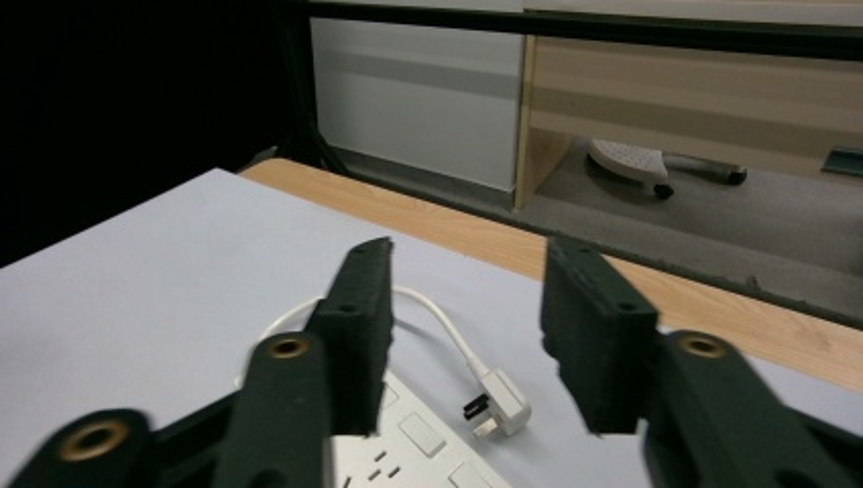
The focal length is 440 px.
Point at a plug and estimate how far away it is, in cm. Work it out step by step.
Pixel: (501, 399)
Endpoints: (480, 377), (508, 434)
Apparent size = √((508 - 480)² + (434 - 377)²) = 64 px
True size ≈ 4.0 cm
Depth = focal length · true size / apparent size = 440 · 4.0 / 64 = 27.5 cm
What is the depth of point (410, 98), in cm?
165.4
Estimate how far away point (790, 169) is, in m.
1.155
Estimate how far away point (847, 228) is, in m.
1.499
